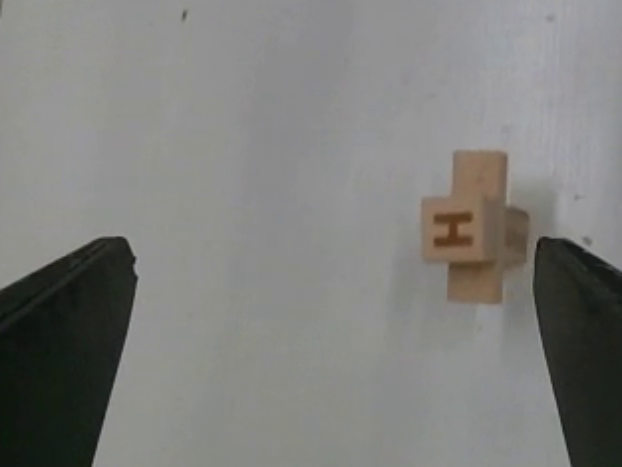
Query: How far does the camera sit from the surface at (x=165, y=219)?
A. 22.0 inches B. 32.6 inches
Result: A.
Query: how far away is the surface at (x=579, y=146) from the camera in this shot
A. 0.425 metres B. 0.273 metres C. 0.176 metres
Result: A.
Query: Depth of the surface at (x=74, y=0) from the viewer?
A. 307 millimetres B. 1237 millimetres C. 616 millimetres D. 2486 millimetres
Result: C.
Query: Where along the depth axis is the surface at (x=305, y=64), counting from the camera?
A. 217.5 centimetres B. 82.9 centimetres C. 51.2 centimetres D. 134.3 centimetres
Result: C.
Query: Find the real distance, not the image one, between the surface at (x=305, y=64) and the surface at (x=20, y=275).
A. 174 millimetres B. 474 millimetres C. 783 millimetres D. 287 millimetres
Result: D.
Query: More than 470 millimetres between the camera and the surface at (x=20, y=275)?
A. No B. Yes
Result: B.
